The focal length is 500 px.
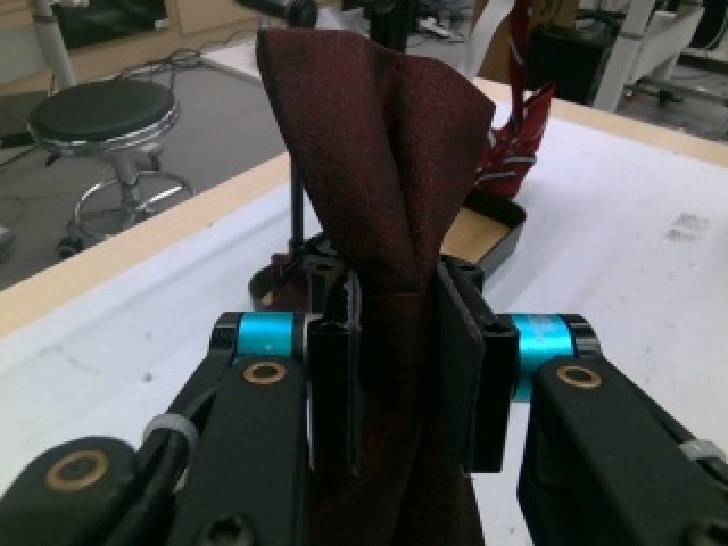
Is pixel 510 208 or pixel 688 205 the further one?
pixel 688 205

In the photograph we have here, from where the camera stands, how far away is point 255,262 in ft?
1.159

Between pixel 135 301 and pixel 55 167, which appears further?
pixel 55 167

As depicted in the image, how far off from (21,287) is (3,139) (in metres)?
1.866

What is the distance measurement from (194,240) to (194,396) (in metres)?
0.323

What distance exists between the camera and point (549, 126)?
0.560 m

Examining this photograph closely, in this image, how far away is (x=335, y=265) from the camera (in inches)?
3.74

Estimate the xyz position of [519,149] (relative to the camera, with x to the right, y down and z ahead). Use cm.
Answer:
(12.7, -10.2, 40.9)

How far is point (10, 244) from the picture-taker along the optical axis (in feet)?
4.320

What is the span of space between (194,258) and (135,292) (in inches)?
1.91

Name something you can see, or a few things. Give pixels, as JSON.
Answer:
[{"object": "bow tie", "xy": [378, 146]}]

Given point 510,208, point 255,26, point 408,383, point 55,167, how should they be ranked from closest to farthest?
point 408,383, point 510,208, point 55,167, point 255,26

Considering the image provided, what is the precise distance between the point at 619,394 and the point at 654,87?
275.4cm

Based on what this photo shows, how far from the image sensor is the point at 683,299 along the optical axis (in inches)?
13.68

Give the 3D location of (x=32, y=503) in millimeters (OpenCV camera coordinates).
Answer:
(-33, 23, 48)

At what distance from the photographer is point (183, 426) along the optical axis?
2.48 inches

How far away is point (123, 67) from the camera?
2.423 metres

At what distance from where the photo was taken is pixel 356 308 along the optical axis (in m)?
0.085
